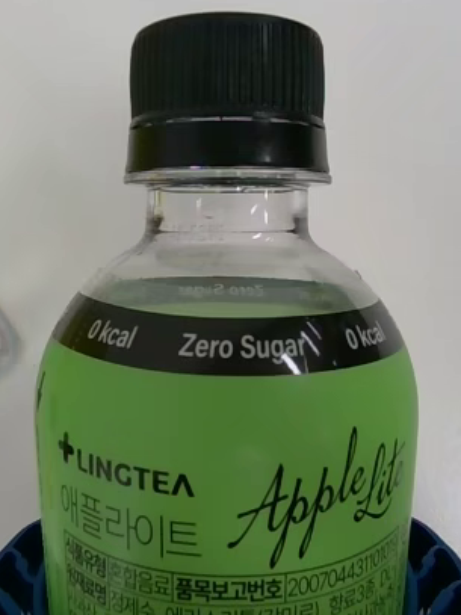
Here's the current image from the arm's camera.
Query: Along the viewing direction, how far away is the spot at column 378, row 59?
Result: 218 mm
Query: What's the 3D distance the spot at column 437, row 523 to the spot at column 14, row 83?
Result: 228 mm
Query: Distance of the spot at column 14, row 83 from the lens?
Result: 239 mm
Query: Which sits closer to the camera, the spot at column 437, row 523 or the spot at column 112, row 124, in this frame?
Result: the spot at column 437, row 523
Query: Camera distance of the spot at column 327, row 200?
Result: 212 mm
Query: How far away from the viewer does the spot at column 30, row 395 sit?
Result: 217 mm
Query: Has the spot at column 366, row 242 got more than 410 mm of space between it and the camera?
Result: no
